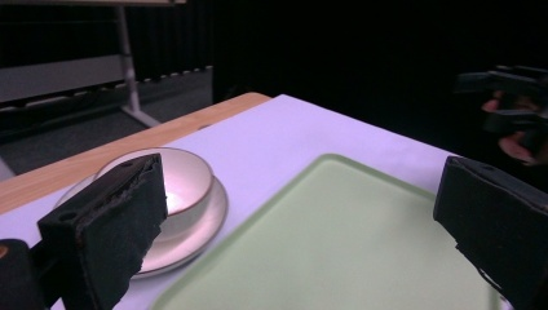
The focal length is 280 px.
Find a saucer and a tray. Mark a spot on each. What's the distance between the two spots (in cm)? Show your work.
Saucer: at (172, 252), depth ≈ 28.2 cm
Tray: at (343, 247), depth ≈ 32.9 cm
Difference across the image ≈ 18.4 cm
Depth difference = 32.9 - 28.2 = 4.7 cm
Distance = √(difference across the image² + depth difference²) = √(18.4² + 4.7²) = 19.0 cm
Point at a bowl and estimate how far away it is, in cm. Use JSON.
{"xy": [189, 177], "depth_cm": 32.8}
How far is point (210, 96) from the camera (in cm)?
220.9
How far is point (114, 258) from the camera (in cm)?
6.5
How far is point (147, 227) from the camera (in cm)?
8.0
